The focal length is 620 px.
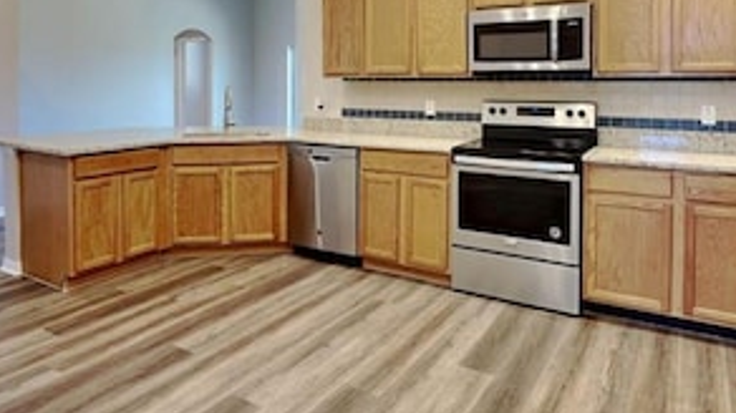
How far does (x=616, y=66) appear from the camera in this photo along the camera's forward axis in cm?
364

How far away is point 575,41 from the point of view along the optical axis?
146 inches

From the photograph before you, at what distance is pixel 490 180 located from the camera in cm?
376

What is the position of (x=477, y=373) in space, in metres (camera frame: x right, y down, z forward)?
(0.47, 0.70, 2.90)

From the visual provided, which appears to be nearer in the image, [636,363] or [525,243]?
[636,363]

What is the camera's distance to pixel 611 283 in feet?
11.6

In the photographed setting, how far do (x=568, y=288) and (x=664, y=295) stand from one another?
0.47 meters

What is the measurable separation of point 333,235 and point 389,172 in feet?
2.07

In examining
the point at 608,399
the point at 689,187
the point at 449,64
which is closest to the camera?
the point at 608,399

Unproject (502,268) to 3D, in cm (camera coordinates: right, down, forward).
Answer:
(78, 33, 378)

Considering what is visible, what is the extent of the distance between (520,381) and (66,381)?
1.93 metres

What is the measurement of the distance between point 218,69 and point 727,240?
314 inches

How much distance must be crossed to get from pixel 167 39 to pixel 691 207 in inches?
294

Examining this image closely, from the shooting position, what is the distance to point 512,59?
395cm

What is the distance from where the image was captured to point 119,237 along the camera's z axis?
4.06m

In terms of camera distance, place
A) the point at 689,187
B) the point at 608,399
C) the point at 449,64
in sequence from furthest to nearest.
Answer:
the point at 449,64 > the point at 689,187 > the point at 608,399

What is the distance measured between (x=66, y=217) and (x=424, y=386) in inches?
93.6

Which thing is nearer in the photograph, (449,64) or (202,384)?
(202,384)

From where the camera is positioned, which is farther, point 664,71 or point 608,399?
point 664,71

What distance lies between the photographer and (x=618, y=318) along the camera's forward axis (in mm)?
3565

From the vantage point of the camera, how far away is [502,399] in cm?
268

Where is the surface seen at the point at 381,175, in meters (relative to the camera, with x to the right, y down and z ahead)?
(0.09, -0.24, 4.22)

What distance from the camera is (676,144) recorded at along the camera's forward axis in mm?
3788
